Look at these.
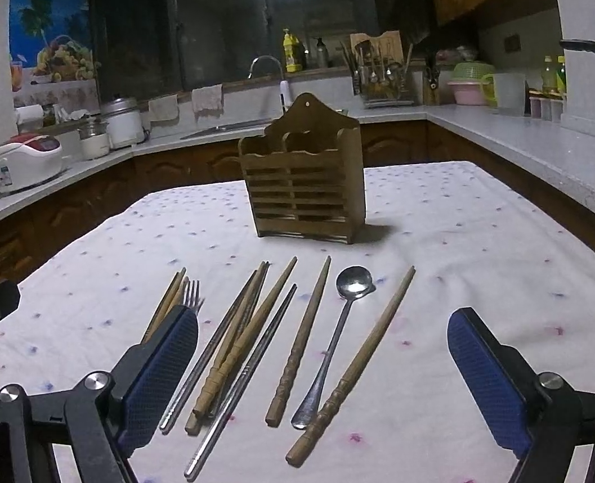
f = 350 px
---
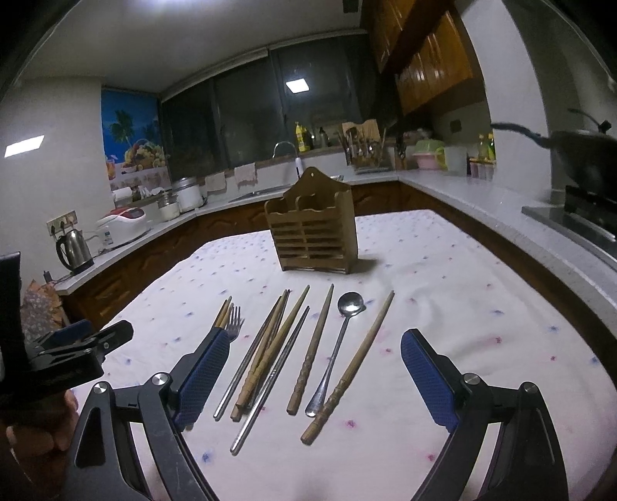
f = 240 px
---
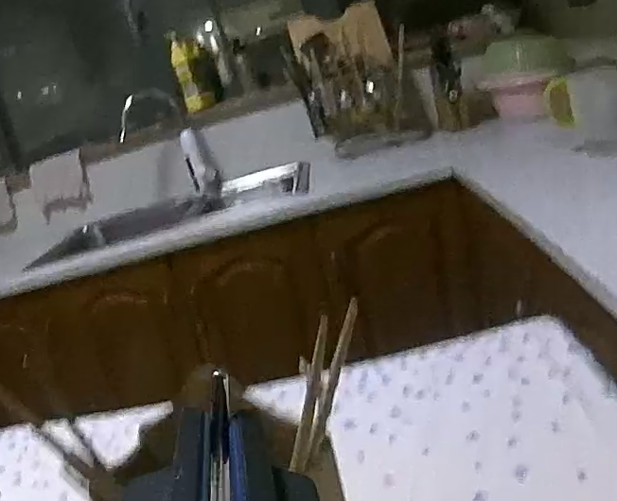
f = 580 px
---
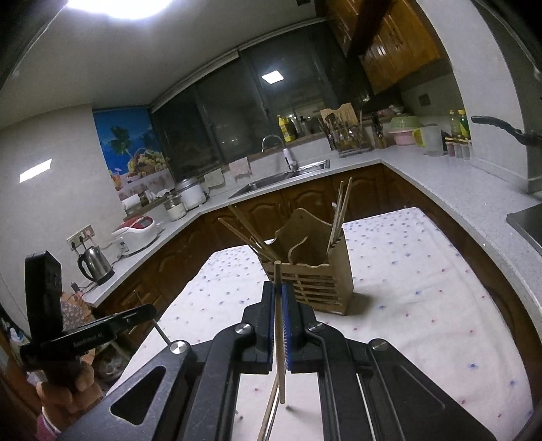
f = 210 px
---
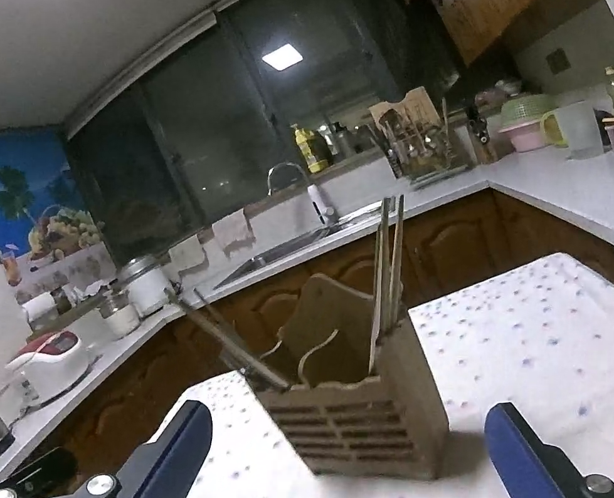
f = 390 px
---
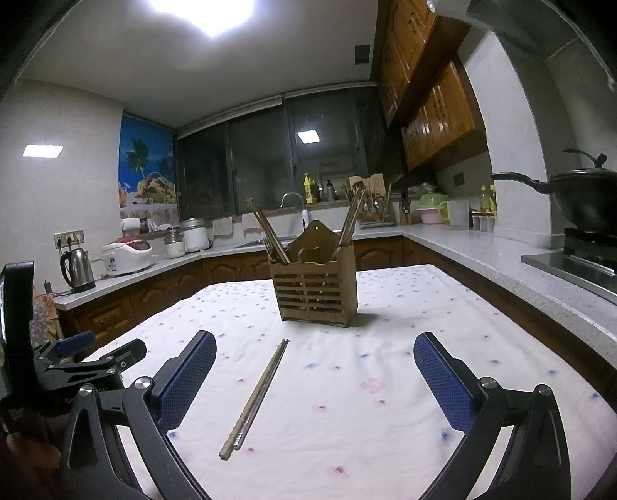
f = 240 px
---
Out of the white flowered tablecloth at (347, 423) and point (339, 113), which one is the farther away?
Point (339, 113) is the farther one.
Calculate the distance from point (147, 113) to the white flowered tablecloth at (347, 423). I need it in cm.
I get 271.2 centimeters.
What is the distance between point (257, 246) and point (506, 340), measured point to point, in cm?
Just about 149.1 centimeters.
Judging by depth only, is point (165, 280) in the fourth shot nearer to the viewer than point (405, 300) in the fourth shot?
No
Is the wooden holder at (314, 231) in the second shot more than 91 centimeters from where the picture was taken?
No
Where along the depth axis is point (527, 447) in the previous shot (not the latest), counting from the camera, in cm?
It's roughly 7.5 centimeters from the lens.
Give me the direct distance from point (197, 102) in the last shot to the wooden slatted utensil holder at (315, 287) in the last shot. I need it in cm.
Roughly 239.8 centimeters.
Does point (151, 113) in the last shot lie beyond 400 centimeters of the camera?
No
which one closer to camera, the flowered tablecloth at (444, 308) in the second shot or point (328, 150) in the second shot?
The flowered tablecloth at (444, 308) in the second shot, by the look of it.
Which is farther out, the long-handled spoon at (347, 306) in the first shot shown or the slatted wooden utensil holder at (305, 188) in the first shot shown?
The slatted wooden utensil holder is the more distant one.
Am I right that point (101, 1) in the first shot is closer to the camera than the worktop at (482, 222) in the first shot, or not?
No
